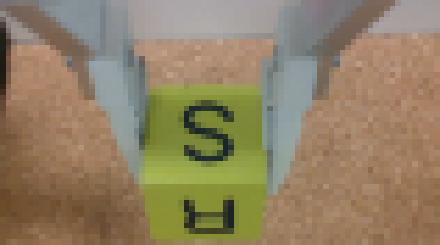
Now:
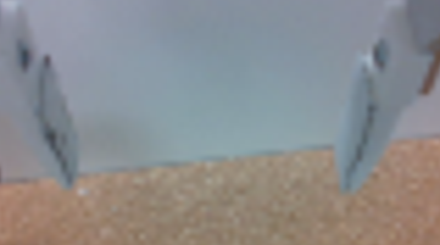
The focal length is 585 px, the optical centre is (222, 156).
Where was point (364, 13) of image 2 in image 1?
out of view
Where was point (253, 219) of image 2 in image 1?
hidden
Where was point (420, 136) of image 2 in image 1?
[405, 31]
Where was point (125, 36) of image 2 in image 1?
out of view
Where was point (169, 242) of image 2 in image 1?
hidden
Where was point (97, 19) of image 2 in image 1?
out of view
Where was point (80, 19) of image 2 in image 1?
out of view
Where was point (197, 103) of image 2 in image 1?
out of view
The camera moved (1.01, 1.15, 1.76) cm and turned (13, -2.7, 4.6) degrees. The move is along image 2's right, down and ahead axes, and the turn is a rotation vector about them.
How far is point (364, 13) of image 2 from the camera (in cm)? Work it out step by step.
In image 1: out of view, so can't triangulate
Depth by eye ≈ 45.2 cm
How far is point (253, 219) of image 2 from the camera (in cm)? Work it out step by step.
In image 1: hidden, so can't triangulate
Depth by eye ≈ 40.9 cm
